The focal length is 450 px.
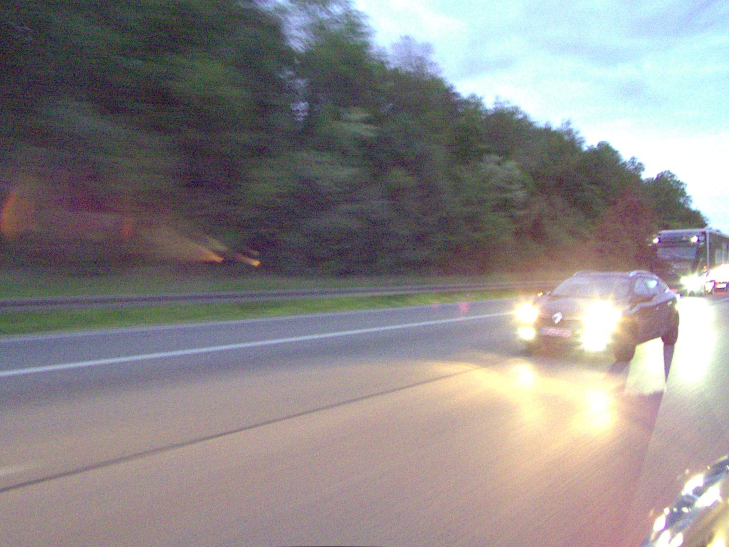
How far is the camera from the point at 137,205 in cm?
2232

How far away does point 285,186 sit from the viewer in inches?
1047

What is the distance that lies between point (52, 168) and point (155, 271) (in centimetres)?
659

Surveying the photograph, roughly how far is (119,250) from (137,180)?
9.97 feet

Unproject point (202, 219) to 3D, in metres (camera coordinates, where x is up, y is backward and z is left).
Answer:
(2.85, -24.50, 8.97)

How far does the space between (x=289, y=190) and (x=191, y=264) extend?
7615 millimetres

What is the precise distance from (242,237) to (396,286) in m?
10.2

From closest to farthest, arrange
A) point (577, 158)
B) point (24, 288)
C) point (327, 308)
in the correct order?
point (24, 288), point (327, 308), point (577, 158)

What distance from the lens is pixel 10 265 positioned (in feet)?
57.8

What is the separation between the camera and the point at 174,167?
25.5m

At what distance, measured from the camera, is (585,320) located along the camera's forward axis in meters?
7.83

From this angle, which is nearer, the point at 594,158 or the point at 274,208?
the point at 274,208

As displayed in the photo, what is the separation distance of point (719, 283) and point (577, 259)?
26.8m

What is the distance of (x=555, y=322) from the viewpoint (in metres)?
8.20

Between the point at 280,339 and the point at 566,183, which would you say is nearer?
the point at 280,339

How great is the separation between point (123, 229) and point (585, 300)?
19.7m

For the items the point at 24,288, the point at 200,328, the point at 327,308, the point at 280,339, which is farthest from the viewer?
the point at 327,308

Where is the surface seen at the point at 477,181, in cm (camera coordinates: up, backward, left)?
(842, -4369, -1062)

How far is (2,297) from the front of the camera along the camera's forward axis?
1106cm

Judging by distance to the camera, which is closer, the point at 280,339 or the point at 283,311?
the point at 280,339

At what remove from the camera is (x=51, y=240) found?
18.0 metres

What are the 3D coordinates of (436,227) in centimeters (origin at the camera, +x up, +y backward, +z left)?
(405, -4189, -655)

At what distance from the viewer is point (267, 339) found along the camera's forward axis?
31.0ft
